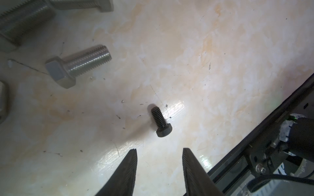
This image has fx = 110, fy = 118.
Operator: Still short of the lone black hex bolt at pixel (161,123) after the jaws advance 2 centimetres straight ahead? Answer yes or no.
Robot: Yes
